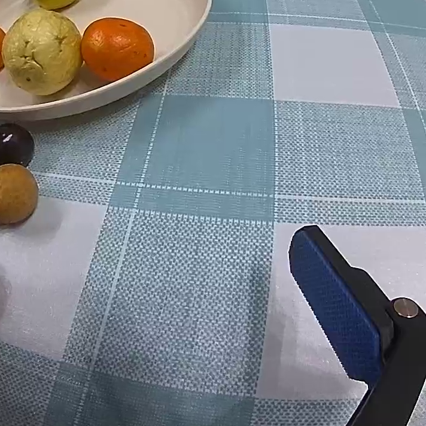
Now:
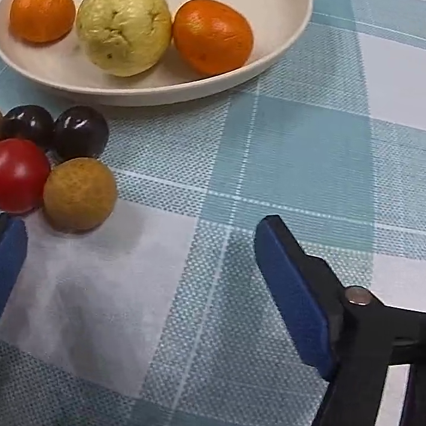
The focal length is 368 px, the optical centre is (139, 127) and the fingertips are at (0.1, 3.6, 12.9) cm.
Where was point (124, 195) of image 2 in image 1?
[47, 193]
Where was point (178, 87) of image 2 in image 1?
[80, 96]
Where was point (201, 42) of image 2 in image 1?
[101, 56]
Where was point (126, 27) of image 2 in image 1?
[37, 53]
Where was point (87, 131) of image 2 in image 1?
[14, 144]
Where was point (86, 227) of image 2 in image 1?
[13, 221]
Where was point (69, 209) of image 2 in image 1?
out of view
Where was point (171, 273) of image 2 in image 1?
[84, 254]
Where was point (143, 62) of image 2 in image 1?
[57, 81]
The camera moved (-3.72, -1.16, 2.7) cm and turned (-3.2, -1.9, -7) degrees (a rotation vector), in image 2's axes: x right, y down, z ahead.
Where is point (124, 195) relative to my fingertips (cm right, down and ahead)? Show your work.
In image 1: (47, 193)
Lens distortion: small
Without the rotation = (47, 193) rotated by (3.2, 1.9, 7) degrees = (55, 161)
Parallax in x = 55 − 124 = -69 px
Pixels from centre = 55 − 139 = -84 px
Depth = (focal length × move right − pixels from centre × move ahead) ÷ parallax = (368 × (-3.72) − (-84) × 2.7) ÷ (-69) = (-1368.96 − (-226.8)) ÷ (-69) = -1142.16 ÷ (-69) = 16.6 cm
Right of the camera = (x − centre x) × depth ÷ focal length = (124 − 139) × 16.6 ÷ 368 = -0.7 cm
Down from the camera = (y − centre y) × depth ÷ focal length = (195 − 127) × 16.6 ÷ 368 = 3.1 cm
Offset = (right, down, depth) − fingertips = (-0.7, 3.1, 16.6) − (0.1, 3.6, 12.9) = (-0.8, -0.5, 3.7) cm
Between the fingers? no
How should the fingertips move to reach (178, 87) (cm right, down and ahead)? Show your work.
In image 1: (80, 96)
Lens distortion: small
Without the rotation = (80, 96) rotated by (3.2, 1.9, 7) degrees = (98, 69)
Parallax in x = 98 − 178 = -80 px
Pixels from centre = 98 − 139 = -41 px
Depth = (focal length × move right − pixels from centre × move ahead) ÷ parallax = (368 × (-3.72) − (-41) × 2.7) ÷ (-80) = (-1368.96 − (-110.7)) ÷ (-80) = -1258.26 ÷ (-80) = 15.7 cm
Right of the camera = (x − centre x) × depth ÷ focal length = (178 − 139) × 15.7 ÷ 368 = 1.7 cm
Down from the camera = (y − centre y) × depth ÷ focal length = (87 − 127) × 15.7 ÷ 368 = -1.7 cm
Offset = (right, down, depth) − fingertips = (1.7, -1.7, 15.7) − (0.1, 3.6, 12.9) = (1.6, -5.3, 2.8) cm
Between the fingers? no
